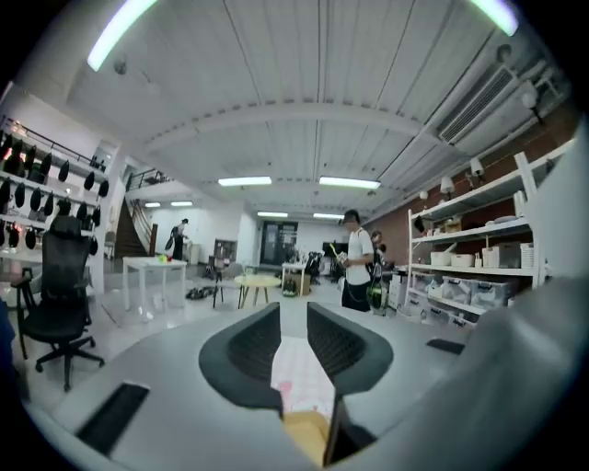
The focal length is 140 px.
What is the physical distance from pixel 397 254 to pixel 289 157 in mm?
3886

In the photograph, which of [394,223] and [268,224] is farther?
[268,224]

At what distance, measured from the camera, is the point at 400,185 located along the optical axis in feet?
10.292

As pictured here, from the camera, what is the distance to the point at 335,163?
2.745m

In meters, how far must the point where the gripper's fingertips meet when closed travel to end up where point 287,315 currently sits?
2.663

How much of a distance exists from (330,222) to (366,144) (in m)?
3.450

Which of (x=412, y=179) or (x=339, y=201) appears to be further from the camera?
(x=339, y=201)

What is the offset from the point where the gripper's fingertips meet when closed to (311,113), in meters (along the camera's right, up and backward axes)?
(0.204, 1.596, -1.306)

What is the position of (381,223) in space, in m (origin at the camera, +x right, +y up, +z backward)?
(3.150, 0.454, -4.568)

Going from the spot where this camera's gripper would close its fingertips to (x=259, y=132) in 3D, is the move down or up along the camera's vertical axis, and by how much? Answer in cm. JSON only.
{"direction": "up", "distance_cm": 180.9}

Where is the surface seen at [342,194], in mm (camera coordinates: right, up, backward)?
(1516, 1297, -4160)

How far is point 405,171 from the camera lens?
2524mm

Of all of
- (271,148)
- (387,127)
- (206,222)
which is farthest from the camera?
(206,222)

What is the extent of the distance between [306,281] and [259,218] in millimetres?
3228

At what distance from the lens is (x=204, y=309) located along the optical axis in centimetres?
211.6

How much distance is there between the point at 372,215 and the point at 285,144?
444.8 centimetres

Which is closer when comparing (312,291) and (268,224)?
(312,291)

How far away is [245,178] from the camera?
9.110ft

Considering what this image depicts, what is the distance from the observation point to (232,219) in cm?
475.6

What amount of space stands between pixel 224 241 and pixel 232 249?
44.5cm

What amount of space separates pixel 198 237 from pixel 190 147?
3529 mm

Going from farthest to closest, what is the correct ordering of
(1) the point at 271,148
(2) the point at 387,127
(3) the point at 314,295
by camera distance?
(3) the point at 314,295 → (1) the point at 271,148 → (2) the point at 387,127

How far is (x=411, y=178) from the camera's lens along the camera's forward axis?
2.680m

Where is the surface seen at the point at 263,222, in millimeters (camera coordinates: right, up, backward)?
(-1249, 540, -5490)

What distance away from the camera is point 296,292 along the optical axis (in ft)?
11.523

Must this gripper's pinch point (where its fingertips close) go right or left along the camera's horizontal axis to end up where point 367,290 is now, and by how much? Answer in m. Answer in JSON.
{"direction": "right", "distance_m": 0.854}

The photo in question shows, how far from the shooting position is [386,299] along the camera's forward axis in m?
2.629
